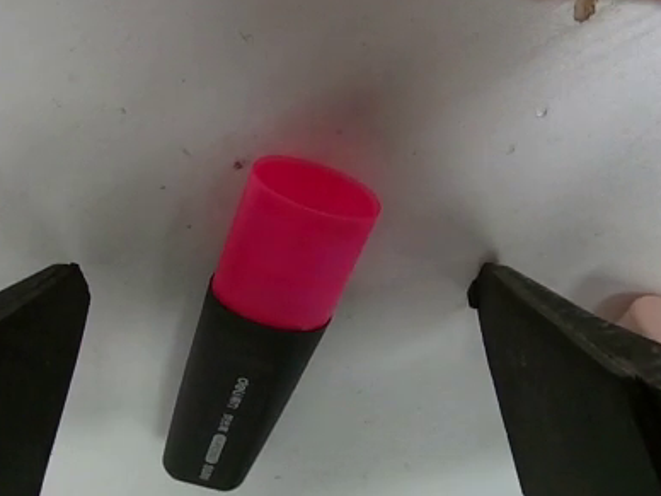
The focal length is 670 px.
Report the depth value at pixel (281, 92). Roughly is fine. roughly 12 centimetres
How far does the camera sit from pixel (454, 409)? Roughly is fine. roughly 18 centimetres
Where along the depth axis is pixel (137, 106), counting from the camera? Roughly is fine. roughly 13 centimetres
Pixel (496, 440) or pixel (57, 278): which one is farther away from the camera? pixel (496, 440)
